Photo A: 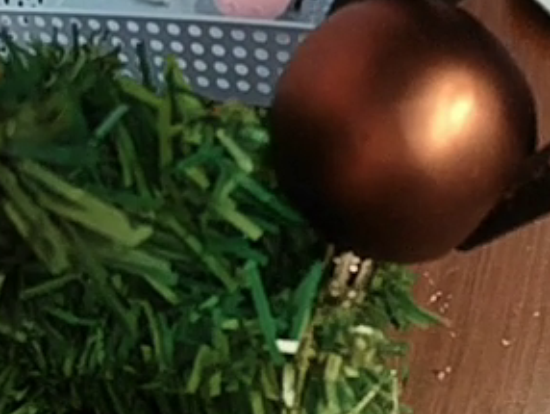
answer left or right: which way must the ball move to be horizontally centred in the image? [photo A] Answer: left
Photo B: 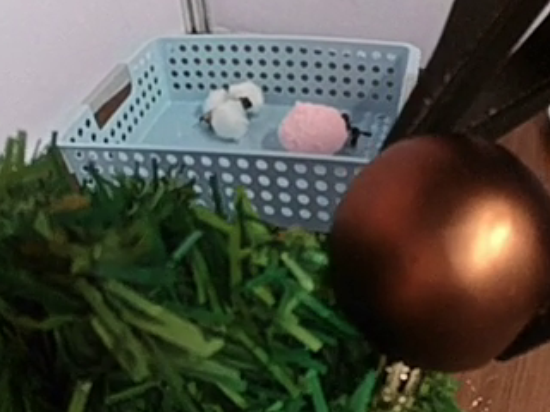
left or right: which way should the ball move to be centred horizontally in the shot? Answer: left
